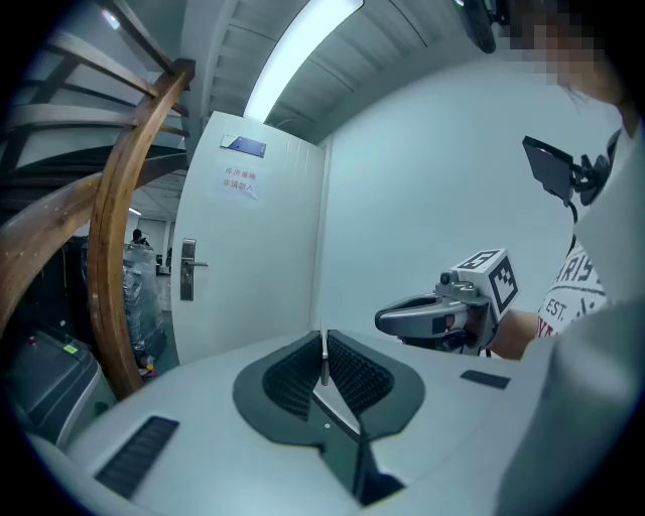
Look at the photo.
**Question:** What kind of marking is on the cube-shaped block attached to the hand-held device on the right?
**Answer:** It has black and white square marker patterns, like a fiducial code.

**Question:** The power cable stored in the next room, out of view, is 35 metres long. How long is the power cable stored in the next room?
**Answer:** The power cable is 35 metres long.

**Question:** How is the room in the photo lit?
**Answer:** By a bright ceiling strip light

**Question:** Is the spot at pixel (357,312) nearer than 100 centimetres to the camera or not? Write 1 for yes and 0 for no.
**Answer:** 1

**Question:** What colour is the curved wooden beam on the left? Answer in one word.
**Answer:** Brown

**Question:** whats closer to the camera the spot at pixel (312,160) or the paper notice near (242,181)
**Answer:** It's the paper notice near (242,181).

